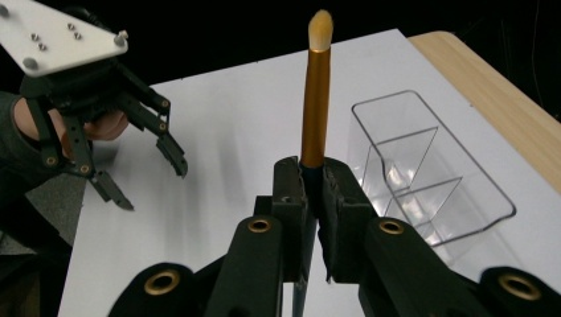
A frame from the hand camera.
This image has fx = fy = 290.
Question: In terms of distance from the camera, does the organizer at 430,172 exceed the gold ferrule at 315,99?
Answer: yes

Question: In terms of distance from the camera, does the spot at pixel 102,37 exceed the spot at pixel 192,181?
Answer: no

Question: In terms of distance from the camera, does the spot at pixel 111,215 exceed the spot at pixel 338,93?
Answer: no

